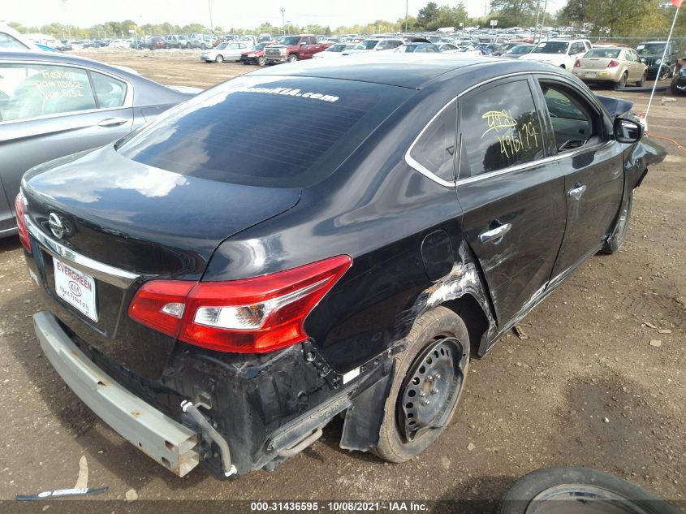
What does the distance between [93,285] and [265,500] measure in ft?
3.81

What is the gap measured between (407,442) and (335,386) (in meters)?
0.73

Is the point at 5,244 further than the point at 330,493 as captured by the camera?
Yes

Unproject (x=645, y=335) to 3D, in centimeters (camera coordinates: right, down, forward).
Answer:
(207, 54, 347)

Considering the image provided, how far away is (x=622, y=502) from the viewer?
6.59 feet

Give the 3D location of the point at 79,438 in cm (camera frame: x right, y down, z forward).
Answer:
(-130, 89, 250)

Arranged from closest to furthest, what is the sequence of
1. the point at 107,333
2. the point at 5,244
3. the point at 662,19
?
the point at 107,333, the point at 5,244, the point at 662,19

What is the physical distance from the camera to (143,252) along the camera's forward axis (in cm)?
168

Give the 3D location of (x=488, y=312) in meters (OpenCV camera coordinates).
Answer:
(0.73, 0.28, 2.56)

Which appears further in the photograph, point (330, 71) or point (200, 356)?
point (330, 71)

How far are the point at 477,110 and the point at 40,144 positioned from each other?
367 cm

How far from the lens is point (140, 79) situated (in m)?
5.08

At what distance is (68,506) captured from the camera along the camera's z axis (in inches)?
84.4

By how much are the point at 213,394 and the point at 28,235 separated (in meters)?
1.29

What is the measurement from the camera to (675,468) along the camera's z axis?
2.39m

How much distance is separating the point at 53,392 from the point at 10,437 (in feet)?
1.11

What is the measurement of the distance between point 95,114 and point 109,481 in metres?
3.53

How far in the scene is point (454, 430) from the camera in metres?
2.63

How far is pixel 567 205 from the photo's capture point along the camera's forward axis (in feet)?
9.76

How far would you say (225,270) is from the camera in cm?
158

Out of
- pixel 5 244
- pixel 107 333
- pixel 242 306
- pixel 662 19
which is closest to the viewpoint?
pixel 242 306

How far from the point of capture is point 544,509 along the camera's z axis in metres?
2.02

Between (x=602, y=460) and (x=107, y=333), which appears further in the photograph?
(x=602, y=460)
